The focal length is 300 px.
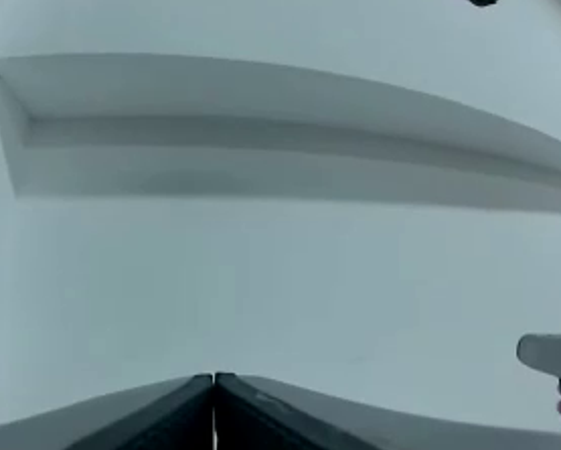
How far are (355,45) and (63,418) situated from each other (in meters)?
0.55

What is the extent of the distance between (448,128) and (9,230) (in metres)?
0.83

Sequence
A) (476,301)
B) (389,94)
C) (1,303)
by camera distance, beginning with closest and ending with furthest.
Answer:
(1,303), (389,94), (476,301)

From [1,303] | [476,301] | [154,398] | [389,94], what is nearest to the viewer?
[154,398]

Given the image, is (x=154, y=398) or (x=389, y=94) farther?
(x=389, y=94)

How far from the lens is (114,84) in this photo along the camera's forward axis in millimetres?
374

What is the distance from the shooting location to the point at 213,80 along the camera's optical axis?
0.41 metres

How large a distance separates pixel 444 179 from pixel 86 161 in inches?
28.61

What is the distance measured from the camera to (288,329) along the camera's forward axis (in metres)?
0.46

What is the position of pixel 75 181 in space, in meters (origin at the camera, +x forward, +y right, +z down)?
(0.403, -0.313, -0.071)

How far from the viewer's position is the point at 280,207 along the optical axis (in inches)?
20.23

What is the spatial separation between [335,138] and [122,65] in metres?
0.40

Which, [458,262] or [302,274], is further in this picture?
[458,262]

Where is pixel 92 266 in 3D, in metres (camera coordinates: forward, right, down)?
(0.383, -0.268, 0.061)

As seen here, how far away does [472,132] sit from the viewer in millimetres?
634

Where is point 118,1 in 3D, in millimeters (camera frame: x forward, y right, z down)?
(337, -213, -324)

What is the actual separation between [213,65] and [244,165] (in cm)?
17.5

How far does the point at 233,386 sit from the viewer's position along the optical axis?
9.4 cm

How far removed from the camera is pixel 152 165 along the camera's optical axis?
1.493 ft

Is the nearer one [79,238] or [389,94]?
[79,238]

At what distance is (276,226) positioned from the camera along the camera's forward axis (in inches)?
19.79

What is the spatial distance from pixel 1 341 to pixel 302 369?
452mm

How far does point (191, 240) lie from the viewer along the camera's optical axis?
0.45m
